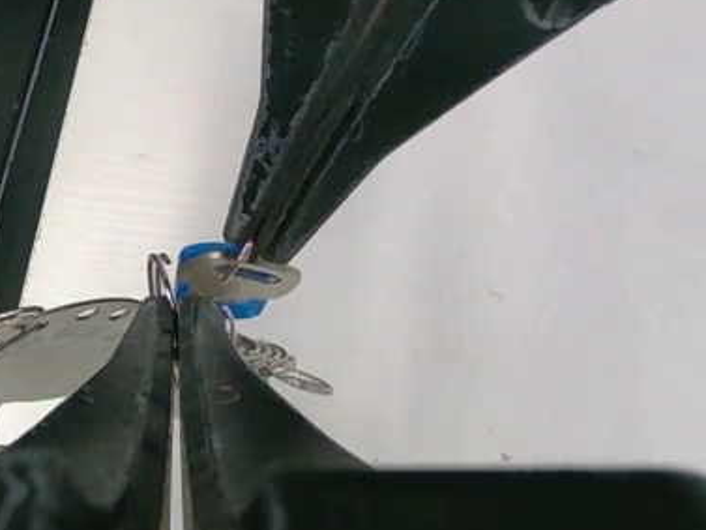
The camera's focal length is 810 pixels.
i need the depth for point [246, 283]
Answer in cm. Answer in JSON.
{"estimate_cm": 17.0}

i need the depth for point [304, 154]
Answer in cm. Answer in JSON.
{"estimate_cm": 13.0}

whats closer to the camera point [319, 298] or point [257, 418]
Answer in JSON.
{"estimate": "point [257, 418]"}

